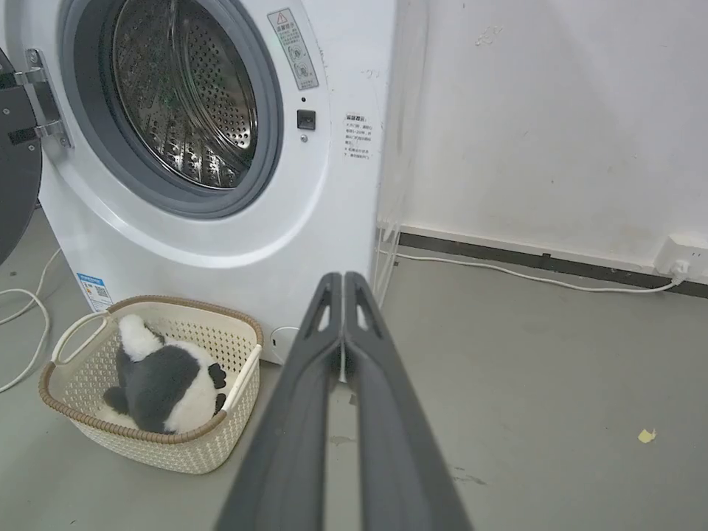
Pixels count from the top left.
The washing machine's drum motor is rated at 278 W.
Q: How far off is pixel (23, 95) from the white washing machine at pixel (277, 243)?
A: about 0.410 metres
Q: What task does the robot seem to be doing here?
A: It seems to be moving a plush toy between the basket and the washing machine.
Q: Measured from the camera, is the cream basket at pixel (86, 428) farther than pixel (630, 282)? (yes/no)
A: no
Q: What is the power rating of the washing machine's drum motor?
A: 278 W
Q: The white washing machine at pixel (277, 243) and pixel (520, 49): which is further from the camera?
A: pixel (520, 49)
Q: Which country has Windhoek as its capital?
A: Namibia
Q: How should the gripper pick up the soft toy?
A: Close gently around the middle of its body and lift it straight up so it clears the sides.
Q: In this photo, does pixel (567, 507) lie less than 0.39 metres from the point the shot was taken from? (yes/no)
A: no
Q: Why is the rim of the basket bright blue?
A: It isn't; the rim is brown.
